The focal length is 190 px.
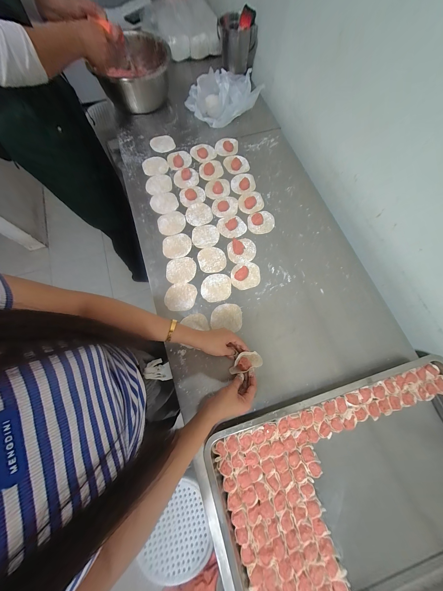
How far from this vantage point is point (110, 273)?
54.11 inches

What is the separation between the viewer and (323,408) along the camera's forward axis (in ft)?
1.437

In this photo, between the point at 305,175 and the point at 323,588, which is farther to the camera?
the point at 305,175

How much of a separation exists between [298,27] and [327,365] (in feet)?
4.268

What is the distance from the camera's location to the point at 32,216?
138.3cm

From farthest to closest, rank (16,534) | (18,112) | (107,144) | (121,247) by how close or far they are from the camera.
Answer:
1. (107,144)
2. (121,247)
3. (18,112)
4. (16,534)

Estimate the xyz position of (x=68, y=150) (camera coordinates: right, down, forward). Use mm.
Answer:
(-594, -564, 758)

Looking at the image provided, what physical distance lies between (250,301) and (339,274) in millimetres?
275

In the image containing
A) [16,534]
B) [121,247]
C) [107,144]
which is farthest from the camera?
[107,144]

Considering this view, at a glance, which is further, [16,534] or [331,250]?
[331,250]

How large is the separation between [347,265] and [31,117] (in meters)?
1.111

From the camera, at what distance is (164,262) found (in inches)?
22.71

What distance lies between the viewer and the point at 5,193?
116.6 cm

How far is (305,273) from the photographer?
1.855 ft

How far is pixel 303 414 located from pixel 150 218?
68.2cm

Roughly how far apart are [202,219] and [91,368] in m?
0.536

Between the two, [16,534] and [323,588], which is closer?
[16,534]

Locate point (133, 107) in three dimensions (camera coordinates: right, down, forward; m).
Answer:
(-0.373, -0.801, 0.829)

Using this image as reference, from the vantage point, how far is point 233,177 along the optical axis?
0.679 m

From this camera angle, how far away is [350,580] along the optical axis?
1.224ft

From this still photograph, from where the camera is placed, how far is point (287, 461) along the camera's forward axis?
15.95 inches

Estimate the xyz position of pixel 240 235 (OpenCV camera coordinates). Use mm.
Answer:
(59, -186, 605)

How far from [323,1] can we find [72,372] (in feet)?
4.767
